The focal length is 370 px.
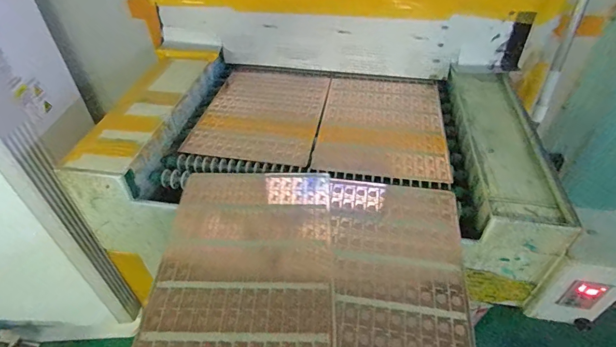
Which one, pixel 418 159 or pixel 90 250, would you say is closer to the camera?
pixel 418 159

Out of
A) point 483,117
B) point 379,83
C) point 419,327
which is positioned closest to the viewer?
point 419,327

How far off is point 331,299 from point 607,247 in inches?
19.51

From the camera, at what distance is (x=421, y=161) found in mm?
837

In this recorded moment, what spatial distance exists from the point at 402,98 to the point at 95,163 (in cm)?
78.0

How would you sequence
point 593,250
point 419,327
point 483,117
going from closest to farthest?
point 419,327 → point 593,250 → point 483,117

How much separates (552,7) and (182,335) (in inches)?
44.64

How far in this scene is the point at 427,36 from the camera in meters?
1.03

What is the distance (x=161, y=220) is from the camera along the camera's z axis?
0.79 meters

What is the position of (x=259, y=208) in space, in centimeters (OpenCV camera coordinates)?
(-10.0, 7.0, 75.1)

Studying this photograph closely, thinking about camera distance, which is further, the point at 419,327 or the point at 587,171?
the point at 587,171

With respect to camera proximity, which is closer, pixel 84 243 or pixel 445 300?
pixel 445 300

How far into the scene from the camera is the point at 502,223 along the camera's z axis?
64.0 cm

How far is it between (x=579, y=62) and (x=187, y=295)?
1.14m

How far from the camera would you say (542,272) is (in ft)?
2.35

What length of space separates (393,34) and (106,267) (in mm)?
1124

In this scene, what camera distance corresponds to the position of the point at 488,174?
73.7 centimetres

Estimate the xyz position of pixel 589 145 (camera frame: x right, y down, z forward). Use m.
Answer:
(0.920, -0.091, 1.207)

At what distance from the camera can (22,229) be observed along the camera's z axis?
62.75 inches

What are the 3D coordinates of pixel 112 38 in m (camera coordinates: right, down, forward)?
(-0.621, -0.427, 1.171)

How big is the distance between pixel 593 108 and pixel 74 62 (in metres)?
1.67

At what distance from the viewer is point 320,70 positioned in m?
1.16

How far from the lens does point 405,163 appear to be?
2.741ft
